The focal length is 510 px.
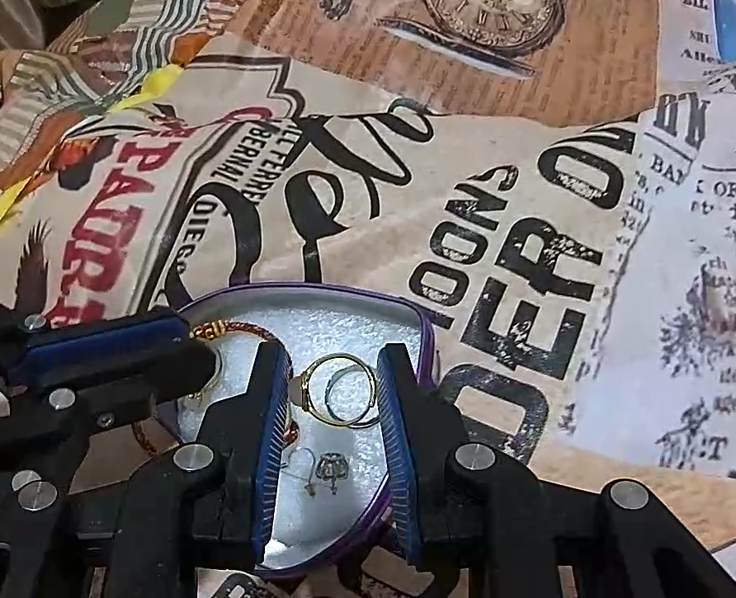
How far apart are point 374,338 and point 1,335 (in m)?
0.119

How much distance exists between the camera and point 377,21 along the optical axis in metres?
0.353

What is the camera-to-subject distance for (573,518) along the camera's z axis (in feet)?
0.236

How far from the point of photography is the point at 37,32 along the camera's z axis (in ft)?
4.080

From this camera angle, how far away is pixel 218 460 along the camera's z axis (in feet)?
0.260

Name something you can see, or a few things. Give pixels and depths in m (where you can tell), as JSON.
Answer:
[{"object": "tin", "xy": [407, 311], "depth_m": 0.164}, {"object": "plain band", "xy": [353, 392]}]

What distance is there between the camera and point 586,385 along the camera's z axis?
0.555ft

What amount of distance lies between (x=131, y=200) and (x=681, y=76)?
15.95 inches

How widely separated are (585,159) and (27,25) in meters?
1.752

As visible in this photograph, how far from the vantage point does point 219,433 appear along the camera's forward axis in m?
0.089

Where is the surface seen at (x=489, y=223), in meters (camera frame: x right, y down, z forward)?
(0.050, -0.030, 0.203)

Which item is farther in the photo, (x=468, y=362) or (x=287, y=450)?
(x=468, y=362)

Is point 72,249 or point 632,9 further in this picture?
point 632,9

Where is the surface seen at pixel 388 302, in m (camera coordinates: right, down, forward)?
(0.007, 0.001, 0.168)

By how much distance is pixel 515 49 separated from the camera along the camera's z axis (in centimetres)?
35.5

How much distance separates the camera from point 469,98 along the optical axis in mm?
345

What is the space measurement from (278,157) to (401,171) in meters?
0.065

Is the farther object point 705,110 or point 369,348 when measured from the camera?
point 705,110
